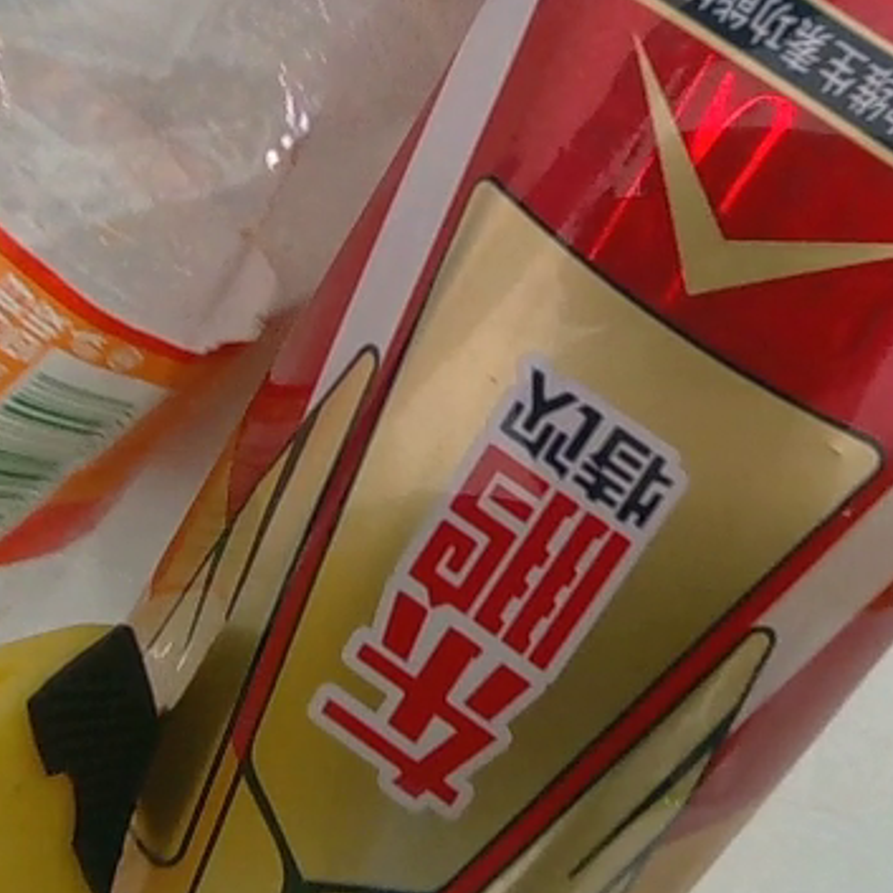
[request] What's the sideways direction that gets the gripper clear of the orange-capped bottle at (89,208)?
[reply] right
[request] With the red-labelled bottle at (621,461) as reference, answer right or left: where is the orange-capped bottle at (89,208) in the image?
[reply] left
[request] If the robot picked up the red-labelled bottle at (621,461) and carried it over to the orange-capped bottle at (89,208), would it move up or down in the image?
[reply] up
